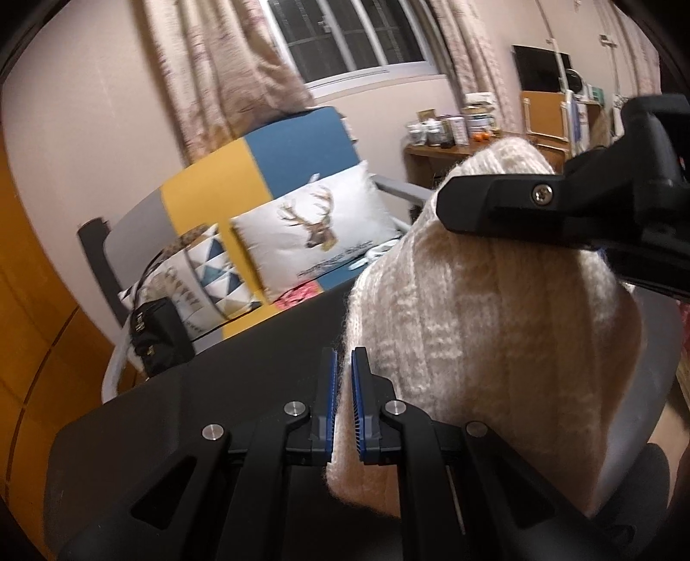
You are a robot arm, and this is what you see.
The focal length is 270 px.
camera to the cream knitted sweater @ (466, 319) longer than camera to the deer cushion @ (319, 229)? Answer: no
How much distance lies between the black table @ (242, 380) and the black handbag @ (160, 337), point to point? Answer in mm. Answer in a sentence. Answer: From the black table @ (242, 380) to the black handbag @ (160, 337) it is 520 mm.
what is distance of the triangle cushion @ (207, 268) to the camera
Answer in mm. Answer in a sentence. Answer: The triangle cushion @ (207, 268) lies at roughly 797 mm from the camera.
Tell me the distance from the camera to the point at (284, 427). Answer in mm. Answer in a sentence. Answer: Seen from the camera, the point at (284, 427) lies at a depth of 73 mm.
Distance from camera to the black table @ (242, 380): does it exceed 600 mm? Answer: no
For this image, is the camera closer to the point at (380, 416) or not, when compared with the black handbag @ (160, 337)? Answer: yes
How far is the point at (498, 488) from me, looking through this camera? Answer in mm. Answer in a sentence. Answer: In camera coordinates, the point at (498, 488) has a depth of 43 mm.
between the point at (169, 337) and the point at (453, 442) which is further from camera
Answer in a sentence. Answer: Of the point at (169, 337) and the point at (453, 442), the more distant from the viewpoint is the point at (169, 337).
